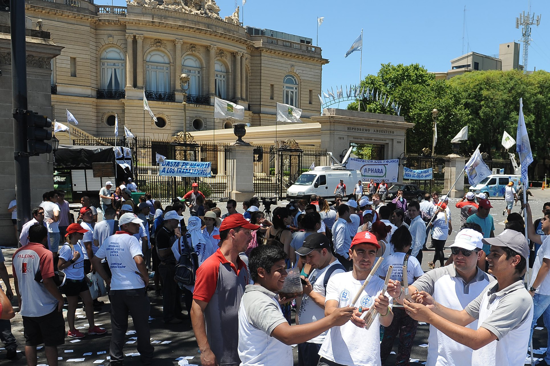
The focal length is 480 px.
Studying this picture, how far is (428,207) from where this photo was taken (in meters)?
12.1

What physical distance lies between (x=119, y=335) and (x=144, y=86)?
41.6m

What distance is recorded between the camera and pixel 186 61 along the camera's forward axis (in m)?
46.4

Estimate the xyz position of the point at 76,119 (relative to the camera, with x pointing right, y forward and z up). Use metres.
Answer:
(-17.75, 42.97, 5.72)

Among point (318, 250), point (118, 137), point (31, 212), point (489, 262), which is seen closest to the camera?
point (489, 262)

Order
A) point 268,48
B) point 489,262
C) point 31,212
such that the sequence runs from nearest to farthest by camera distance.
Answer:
point 489,262
point 31,212
point 268,48

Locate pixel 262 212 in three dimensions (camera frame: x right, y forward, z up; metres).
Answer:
(-0.24, 9.43, -0.58)

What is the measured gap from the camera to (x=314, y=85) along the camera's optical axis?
2202 inches

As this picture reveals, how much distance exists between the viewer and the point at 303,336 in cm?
296

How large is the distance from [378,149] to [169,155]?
16.1 metres

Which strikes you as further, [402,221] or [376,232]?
[402,221]

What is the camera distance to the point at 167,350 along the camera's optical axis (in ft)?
20.8

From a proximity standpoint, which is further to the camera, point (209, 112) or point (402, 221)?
point (209, 112)

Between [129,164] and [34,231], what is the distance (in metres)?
17.7

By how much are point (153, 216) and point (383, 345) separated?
25.2 feet

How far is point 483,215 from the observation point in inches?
337

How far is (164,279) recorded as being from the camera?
25.1 ft

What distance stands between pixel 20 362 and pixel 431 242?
1255 centimetres

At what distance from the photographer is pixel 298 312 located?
13.7ft

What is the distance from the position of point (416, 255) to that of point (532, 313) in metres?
4.92

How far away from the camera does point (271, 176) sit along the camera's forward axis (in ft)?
107

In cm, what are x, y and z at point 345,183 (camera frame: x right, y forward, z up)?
(393, 2683, -2)

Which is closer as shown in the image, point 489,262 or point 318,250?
point 489,262
